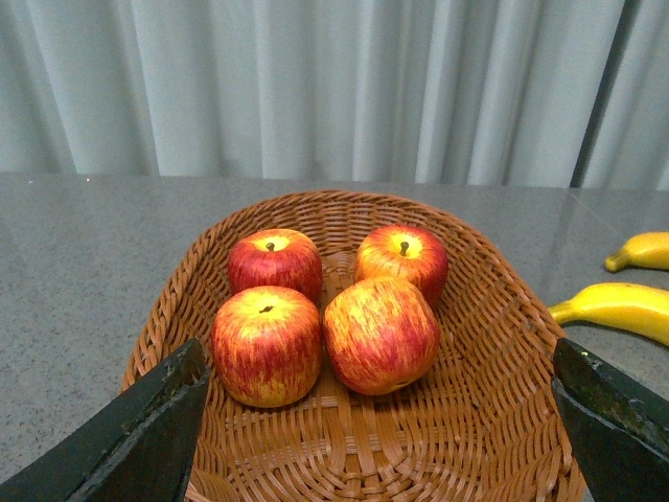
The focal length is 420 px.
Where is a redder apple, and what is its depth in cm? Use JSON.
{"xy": [266, 329], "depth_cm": 22.8}
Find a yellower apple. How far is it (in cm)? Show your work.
Position in the image: (405, 251)
Endpoints: (360, 244), (446, 274)
Apparent span = √((446 - 360)² + (274 - 244)²) = 91 px
Actual span ≈ 6.6 cm
Distance = focal length · actual span / apparent span = 420 · 6.6 / 91 = 30.5 cm
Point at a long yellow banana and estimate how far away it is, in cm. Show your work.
Position in the image: (623, 305)
Endpoints: (609, 326), (617, 283)
Apparent span = √((617 - 609)² + (326 - 283)²) = 44 px
Actual span ≈ 3.7 cm
Distance = focal length · actual span / apparent span = 420 · 3.7 / 44 = 35.3 cm
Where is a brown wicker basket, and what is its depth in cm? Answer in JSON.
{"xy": [473, 433], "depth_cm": 24.2}
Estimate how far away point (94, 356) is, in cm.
31.0
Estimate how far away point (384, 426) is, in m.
0.25
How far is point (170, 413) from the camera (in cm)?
7.9
